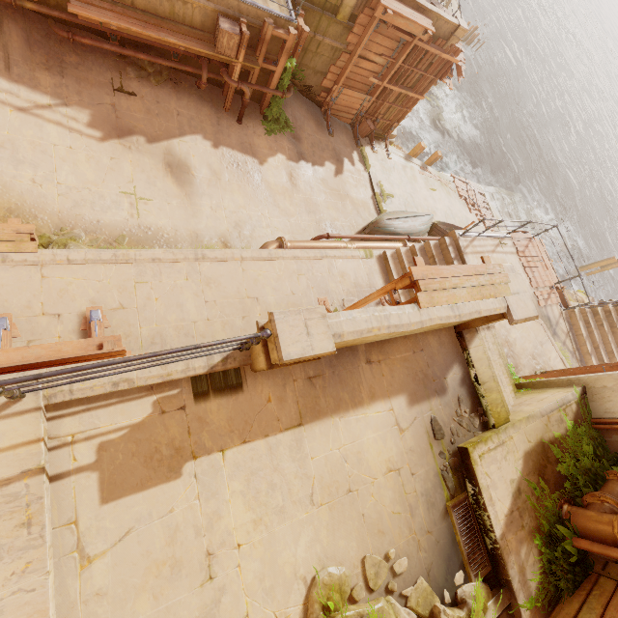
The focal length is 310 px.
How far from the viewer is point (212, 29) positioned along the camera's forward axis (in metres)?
8.91

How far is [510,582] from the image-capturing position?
4.63 m

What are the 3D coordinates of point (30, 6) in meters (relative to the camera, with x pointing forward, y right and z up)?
(7.43, -6.70, 7.28)

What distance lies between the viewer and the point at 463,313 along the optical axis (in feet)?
14.9

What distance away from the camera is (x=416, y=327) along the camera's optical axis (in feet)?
13.3

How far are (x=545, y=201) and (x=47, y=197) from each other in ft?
139

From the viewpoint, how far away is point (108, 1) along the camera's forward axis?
7.72 metres

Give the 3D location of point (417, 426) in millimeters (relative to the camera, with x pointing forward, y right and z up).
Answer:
(4961, 1744, -1884)

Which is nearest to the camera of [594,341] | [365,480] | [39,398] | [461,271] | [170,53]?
[39,398]

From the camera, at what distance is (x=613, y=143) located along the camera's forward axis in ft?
183

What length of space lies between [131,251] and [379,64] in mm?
12983

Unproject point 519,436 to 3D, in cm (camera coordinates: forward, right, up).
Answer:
(571, 390, -236)

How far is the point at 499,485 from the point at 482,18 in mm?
61603

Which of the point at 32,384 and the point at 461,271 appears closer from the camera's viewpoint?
the point at 32,384

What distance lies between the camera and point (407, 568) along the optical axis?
13.6ft

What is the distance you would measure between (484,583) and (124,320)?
7.86 metres

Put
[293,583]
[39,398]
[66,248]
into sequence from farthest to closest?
[66,248], [293,583], [39,398]

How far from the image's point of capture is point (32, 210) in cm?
698

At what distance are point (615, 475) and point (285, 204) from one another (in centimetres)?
1143

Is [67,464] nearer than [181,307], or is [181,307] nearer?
[67,464]

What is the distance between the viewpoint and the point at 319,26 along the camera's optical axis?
1127 cm

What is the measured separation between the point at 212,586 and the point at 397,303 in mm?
4121
